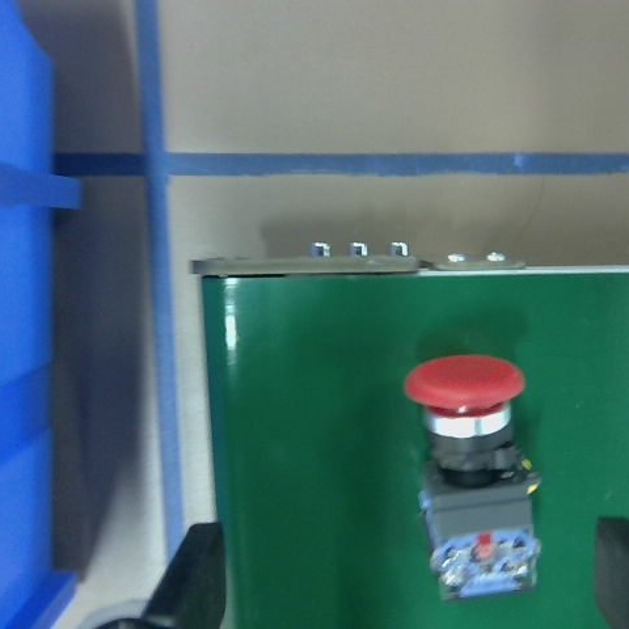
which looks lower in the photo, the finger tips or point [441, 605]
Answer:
point [441, 605]
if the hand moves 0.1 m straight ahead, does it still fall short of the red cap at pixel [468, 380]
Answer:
no
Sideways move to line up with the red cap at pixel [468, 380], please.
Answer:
right 25 mm
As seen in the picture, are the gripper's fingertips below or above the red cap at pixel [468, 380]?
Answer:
below
